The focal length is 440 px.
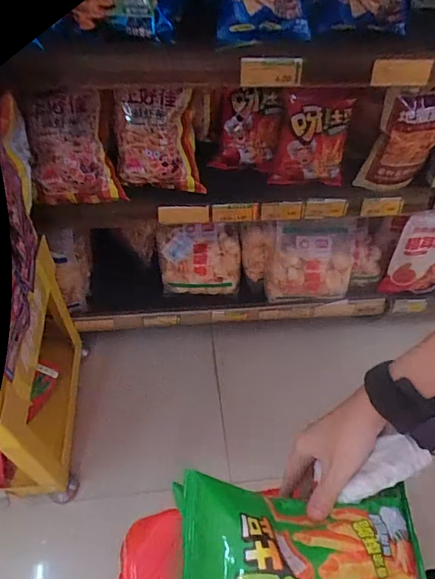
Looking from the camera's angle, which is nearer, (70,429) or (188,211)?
(188,211)

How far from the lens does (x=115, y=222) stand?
80.0 centimetres

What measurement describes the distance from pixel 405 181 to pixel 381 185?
1.77 inches

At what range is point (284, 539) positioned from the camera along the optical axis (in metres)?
0.323

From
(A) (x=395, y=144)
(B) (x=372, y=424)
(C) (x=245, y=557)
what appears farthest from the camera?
(A) (x=395, y=144)

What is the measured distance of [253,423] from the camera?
1020 mm

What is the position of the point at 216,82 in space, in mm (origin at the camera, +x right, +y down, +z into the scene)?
(-1, -299, 633)

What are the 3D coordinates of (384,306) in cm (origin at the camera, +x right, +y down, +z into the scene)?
(39.7, 4.1, 104.4)

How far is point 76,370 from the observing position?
0.971m

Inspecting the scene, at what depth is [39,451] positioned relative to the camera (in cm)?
70.9

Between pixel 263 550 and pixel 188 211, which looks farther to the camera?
pixel 188 211

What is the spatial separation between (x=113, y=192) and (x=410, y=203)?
1.876 ft

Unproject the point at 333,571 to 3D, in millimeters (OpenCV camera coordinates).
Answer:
(80, 195, 303)

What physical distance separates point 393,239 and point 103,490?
844 millimetres

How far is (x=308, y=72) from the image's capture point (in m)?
0.618

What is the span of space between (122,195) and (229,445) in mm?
594

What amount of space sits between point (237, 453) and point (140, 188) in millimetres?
610

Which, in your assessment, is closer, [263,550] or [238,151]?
[263,550]

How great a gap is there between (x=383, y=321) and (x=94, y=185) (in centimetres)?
76.9

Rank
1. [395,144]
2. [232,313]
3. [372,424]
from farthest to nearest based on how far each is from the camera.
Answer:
[232,313]
[395,144]
[372,424]

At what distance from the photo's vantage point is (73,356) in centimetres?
97.7

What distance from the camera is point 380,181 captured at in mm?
839

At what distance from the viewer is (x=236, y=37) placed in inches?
23.66
